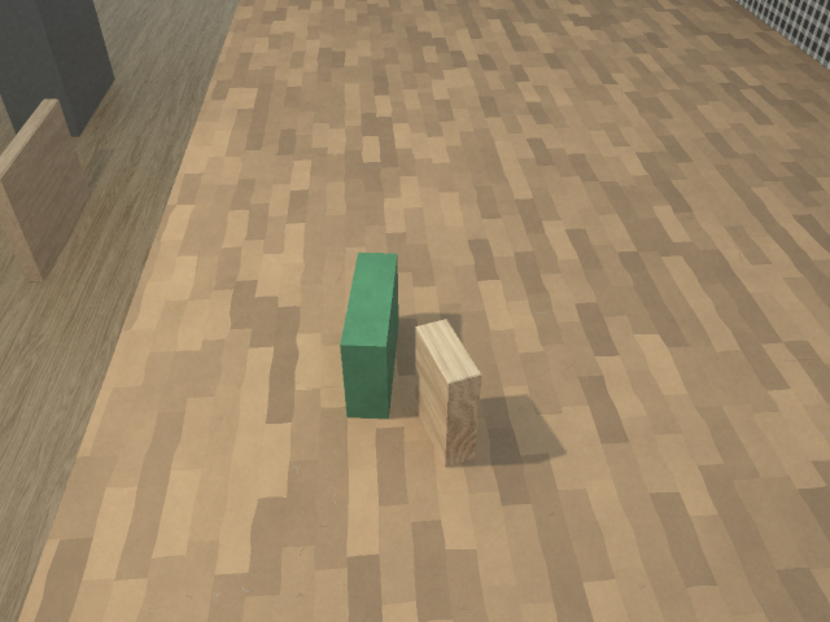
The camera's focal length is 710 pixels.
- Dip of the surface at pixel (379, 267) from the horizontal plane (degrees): 0
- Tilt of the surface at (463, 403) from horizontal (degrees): 90
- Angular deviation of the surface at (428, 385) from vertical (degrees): 0
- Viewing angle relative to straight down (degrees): 50
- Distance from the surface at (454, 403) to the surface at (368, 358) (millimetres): 71
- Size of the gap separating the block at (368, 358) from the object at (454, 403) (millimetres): 19
